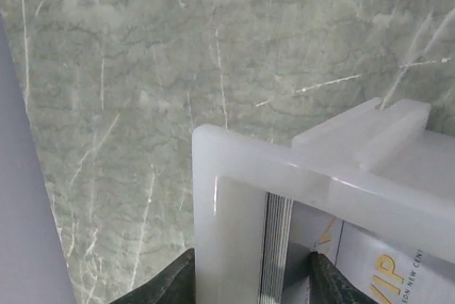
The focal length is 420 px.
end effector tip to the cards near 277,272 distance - 1.7 cm
